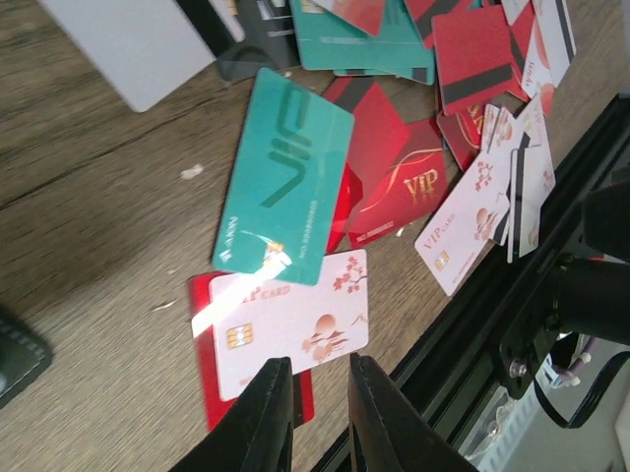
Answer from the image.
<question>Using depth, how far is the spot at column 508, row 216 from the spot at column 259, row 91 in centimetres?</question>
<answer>21.4 centimeters</answer>
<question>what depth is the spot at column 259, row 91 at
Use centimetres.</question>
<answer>15.9 centimeters</answer>
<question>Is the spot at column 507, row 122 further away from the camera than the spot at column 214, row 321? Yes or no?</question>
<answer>yes</answer>
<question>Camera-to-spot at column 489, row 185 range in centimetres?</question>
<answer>26.3 centimeters</answer>
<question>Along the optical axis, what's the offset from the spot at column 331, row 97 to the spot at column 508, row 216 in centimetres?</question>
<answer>10.6 centimeters</answer>
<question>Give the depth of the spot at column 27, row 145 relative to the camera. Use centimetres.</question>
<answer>11.6 centimeters</answer>
